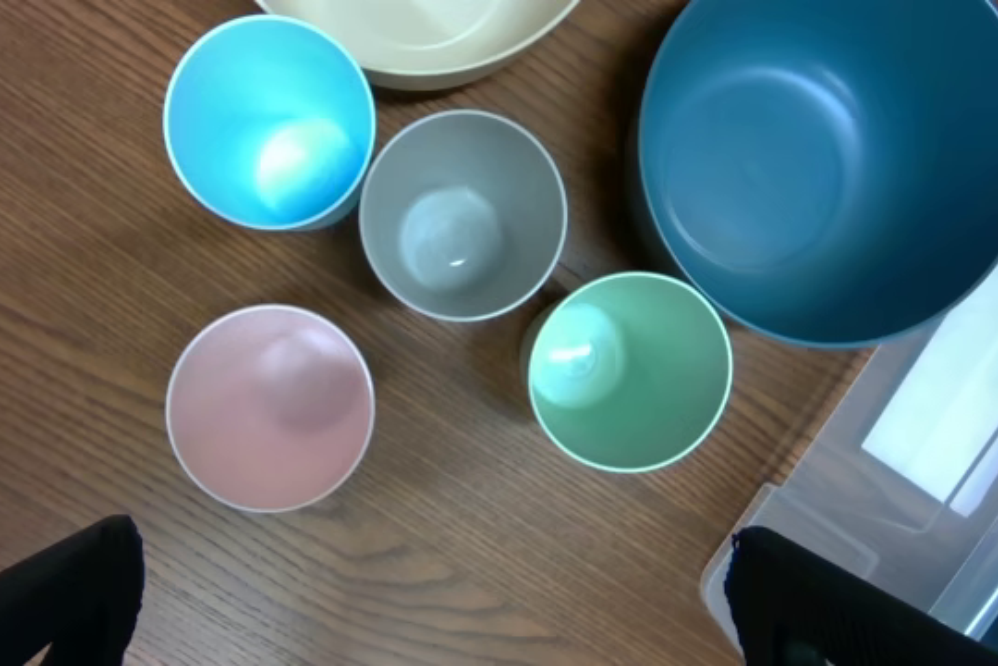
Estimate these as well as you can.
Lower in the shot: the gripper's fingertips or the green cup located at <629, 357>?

The gripper's fingertips are lower in the shot.

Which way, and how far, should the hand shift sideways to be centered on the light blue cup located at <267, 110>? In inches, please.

I'd say 3.2 in to the left.

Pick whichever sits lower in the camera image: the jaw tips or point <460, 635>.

Point <460, 635> is lower in the camera image.

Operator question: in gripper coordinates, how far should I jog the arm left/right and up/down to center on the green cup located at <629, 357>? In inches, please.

Move 3.7 in to the right and 2.8 in down.

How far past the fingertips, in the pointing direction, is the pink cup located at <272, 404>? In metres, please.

Roughly 0.179 m.

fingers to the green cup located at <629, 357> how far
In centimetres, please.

Close to 23.0 cm.

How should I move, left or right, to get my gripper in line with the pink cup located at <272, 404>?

Left for the pink cup located at <272, 404>.

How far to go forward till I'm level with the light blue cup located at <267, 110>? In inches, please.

Estimated 8.8 in.

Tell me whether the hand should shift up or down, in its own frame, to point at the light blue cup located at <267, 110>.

It's up.

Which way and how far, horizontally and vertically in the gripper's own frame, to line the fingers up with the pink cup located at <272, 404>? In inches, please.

In the tool frame, pointing the fingers straight at the pink cup located at <272, 404> calls for a shift of 3.3 in to the left and 3.4 in down.

